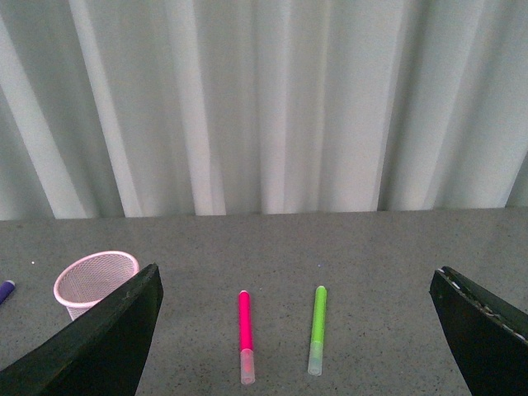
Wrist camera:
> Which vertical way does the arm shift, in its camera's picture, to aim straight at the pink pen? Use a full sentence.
Per the wrist feed, pointing the jaws at the pink pen needs a move down.
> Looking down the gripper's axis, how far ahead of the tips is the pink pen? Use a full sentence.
Looking down the gripper's axis, the fingertips are behind the pink pen by 0.209 m.
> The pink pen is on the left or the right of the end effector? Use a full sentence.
The lateral correction needed for the pink pen is to the left.
